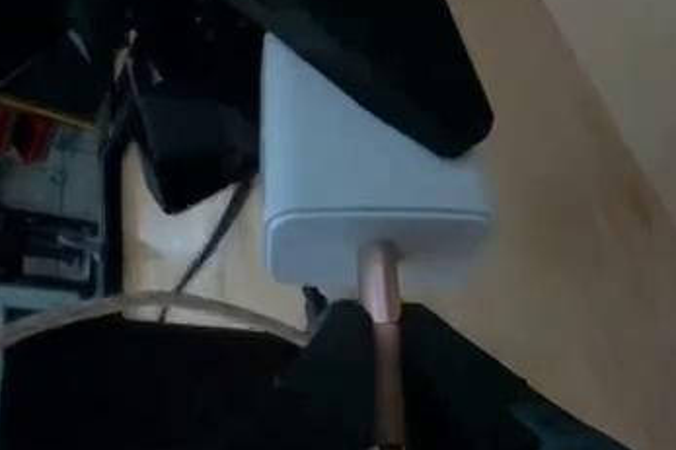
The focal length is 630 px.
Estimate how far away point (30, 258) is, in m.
3.380
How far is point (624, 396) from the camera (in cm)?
17.7
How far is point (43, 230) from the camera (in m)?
3.465
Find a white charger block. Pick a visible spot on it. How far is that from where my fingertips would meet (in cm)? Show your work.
Where the fingertips would meet: pixel (375, 329), depth: about 11.0 cm
White charger block: pixel (361, 189), depth: about 10.7 cm
Ahead = object depth - fingertip depth = 10.7 - 11.0 = -0.3 cm
Right of the fingertips: about -0.2 cm
Down from the fingertips: about -2.4 cm
Total distance = sqrt(ahead^2 + right^2 + down^2) = sqrt((-0.3)^2 + (-0.2)^2 + (-2.4)^2) = 2.4 cm
